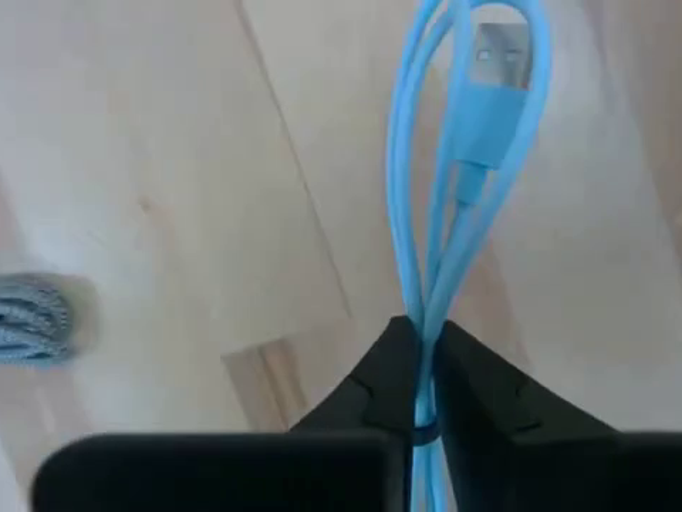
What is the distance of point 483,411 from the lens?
0.212ft

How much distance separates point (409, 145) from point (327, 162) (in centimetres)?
2.4

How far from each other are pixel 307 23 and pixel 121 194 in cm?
7.6

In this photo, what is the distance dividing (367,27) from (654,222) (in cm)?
9.2

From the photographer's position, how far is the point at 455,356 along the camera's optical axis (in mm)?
83

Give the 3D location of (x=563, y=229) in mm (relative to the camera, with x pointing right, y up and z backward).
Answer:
(60, 7, -119)

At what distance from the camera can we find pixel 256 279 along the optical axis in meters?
0.141

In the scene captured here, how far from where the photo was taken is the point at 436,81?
0.122 metres

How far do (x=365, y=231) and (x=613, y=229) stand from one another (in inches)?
2.63

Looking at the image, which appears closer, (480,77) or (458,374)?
(458,374)

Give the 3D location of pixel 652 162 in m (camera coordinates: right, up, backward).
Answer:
(0.081, 0.024, -0.112)

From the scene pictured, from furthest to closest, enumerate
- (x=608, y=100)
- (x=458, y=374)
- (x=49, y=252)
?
(x=49, y=252) > (x=608, y=100) > (x=458, y=374)

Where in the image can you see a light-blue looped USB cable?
[472,128]

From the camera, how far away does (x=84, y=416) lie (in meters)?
0.163

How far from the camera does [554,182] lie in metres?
0.118

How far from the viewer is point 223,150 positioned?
0.137 meters

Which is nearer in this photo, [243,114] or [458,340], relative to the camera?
[458,340]

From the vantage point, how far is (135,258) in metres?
0.149
